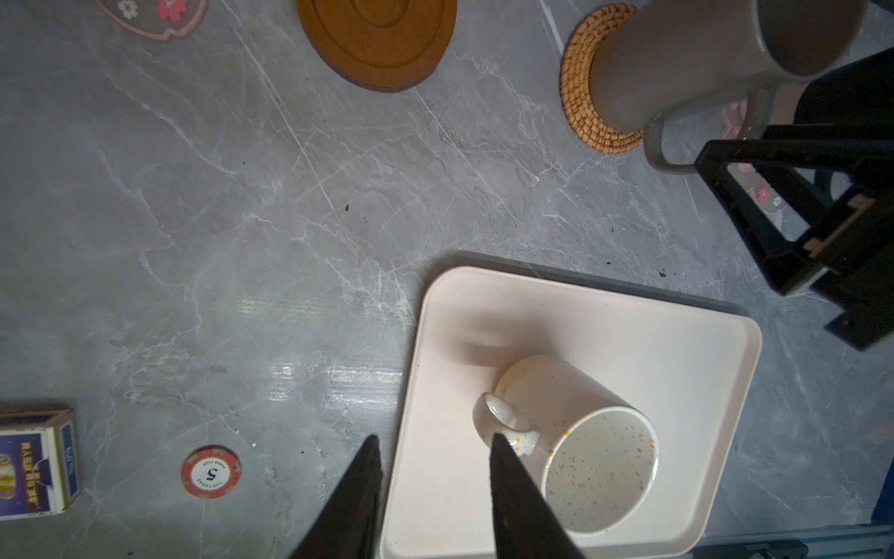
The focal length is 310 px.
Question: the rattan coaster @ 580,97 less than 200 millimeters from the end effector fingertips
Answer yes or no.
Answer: No

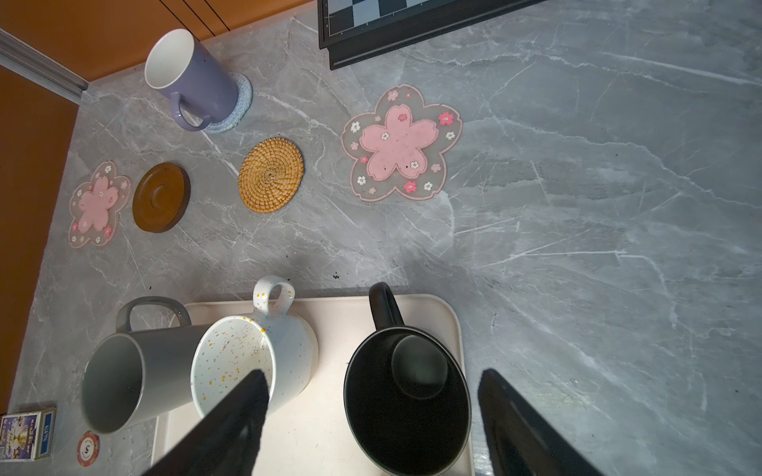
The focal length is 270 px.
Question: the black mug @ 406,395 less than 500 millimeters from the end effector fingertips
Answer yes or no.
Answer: Yes

